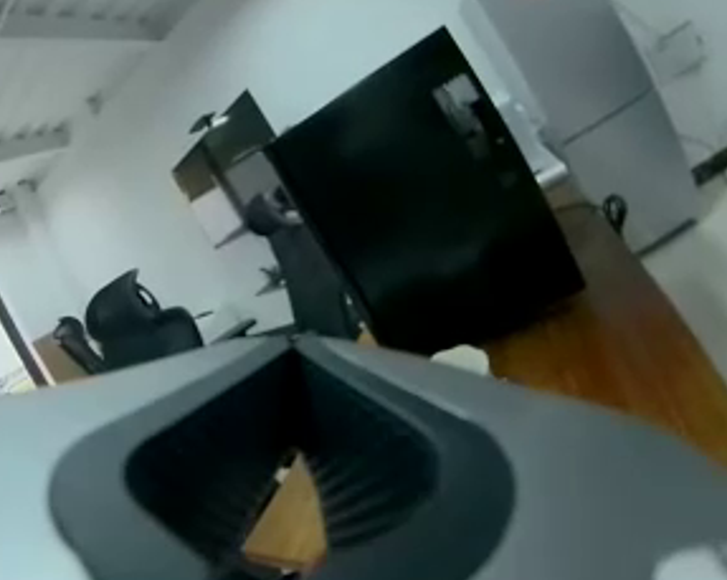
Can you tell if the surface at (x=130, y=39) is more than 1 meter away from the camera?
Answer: yes
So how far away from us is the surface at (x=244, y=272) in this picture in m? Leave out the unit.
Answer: 2.93
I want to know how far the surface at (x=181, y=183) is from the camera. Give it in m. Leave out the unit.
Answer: 2.61
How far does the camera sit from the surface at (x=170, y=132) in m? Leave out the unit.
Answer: 2.60
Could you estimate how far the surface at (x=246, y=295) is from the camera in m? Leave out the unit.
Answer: 3.01
